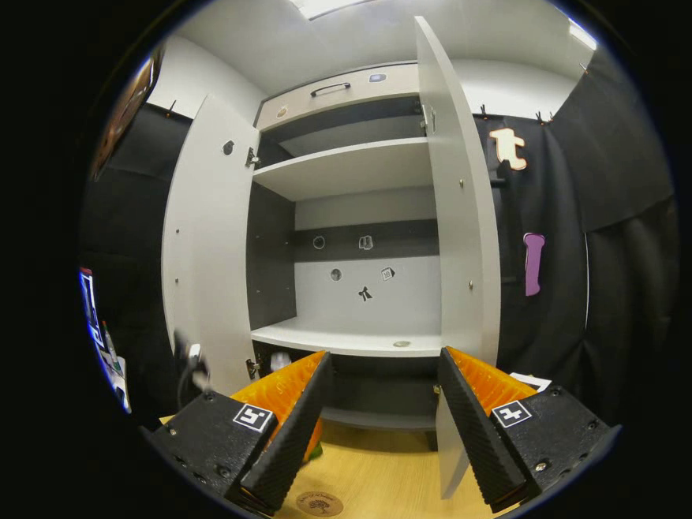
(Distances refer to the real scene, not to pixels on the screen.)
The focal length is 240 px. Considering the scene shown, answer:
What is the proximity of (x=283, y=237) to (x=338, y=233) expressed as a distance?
173mm

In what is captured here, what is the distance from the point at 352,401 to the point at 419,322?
0.302 meters

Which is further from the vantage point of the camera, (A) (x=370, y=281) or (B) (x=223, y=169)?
(A) (x=370, y=281)

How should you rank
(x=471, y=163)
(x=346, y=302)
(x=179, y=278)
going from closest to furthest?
1. (x=471, y=163)
2. (x=179, y=278)
3. (x=346, y=302)

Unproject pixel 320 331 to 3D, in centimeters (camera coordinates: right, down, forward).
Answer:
(-6.7, 20.2, 57.1)

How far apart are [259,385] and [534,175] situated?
1094 mm

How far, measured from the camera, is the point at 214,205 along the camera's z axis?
452 mm

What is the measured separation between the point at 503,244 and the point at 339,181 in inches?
24.98

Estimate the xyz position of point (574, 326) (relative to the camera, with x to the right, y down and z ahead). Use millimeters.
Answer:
(980, 322, 611)

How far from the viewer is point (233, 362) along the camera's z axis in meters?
0.468

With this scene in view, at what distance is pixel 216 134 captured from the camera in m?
0.401

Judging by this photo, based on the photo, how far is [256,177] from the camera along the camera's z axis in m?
0.556

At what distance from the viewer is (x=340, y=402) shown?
19.28 inches

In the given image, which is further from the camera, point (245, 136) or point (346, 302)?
point (346, 302)

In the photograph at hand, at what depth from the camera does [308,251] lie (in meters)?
0.773

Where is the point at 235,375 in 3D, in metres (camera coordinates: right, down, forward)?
(-0.281, 0.308, 0.458)

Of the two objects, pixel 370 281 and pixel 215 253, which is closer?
pixel 215 253

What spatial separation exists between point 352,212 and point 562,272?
2.877ft

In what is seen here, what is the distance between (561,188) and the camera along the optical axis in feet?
2.058

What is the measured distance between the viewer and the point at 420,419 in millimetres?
372

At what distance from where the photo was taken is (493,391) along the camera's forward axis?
8.0cm

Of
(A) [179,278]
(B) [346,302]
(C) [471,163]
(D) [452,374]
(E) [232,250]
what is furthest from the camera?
(B) [346,302]

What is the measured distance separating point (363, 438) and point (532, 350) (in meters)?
0.802
